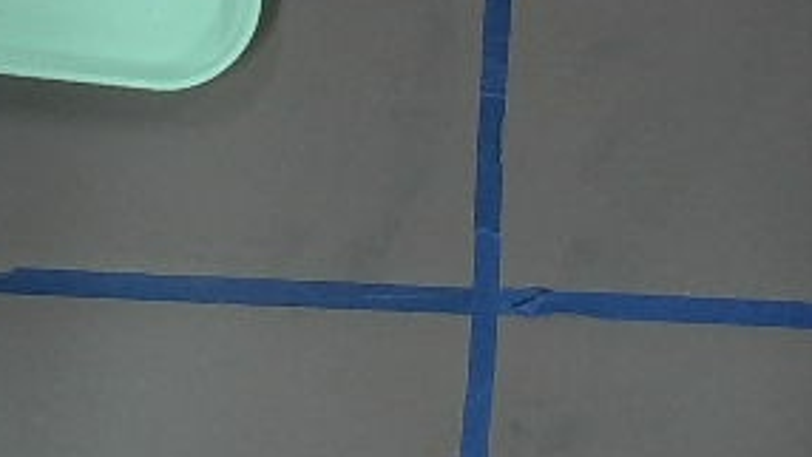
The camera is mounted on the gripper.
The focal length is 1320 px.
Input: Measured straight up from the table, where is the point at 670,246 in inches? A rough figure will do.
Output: 0
